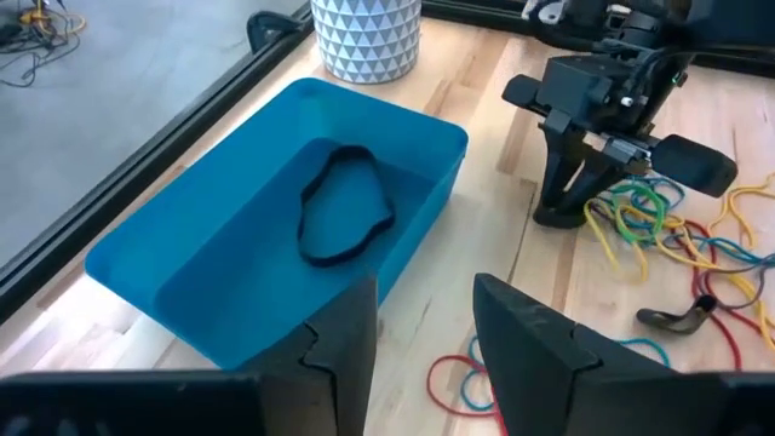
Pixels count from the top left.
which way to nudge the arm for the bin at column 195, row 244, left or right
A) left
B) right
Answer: A)
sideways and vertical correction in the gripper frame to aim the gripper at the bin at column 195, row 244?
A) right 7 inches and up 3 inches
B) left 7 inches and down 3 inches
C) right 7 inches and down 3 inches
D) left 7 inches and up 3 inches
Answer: B)
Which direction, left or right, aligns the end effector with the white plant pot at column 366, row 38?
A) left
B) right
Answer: A)
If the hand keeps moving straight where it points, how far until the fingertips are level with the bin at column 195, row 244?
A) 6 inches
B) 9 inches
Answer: B)
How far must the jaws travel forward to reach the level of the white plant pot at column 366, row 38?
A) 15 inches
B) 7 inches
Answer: A)
